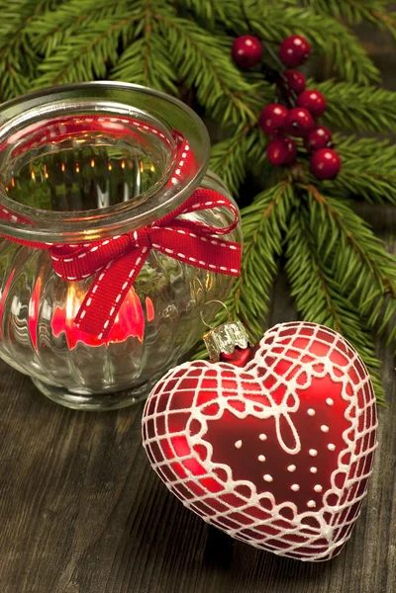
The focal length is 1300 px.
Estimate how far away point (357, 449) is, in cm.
46.1
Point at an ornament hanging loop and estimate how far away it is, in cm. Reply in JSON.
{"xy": [224, 335], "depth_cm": 48.1}
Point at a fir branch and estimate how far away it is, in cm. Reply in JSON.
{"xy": [325, 294], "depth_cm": 54.5}
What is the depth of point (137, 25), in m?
0.631
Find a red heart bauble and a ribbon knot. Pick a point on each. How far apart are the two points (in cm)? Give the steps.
Red heart bauble: at (269, 441), depth ≈ 45.2 cm
Ribbon knot: at (136, 252), depth ≈ 48.2 cm
Offset across the image ≈ 8.2 cm
Depth offset = 48.2 - 45.2 = 3.0 cm
Straight-line distance = sqrt(offset across the image^2 + depth offset^2) = sqrt(8.2^2 + 3.0^2) = 8.7 cm
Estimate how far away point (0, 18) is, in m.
0.629
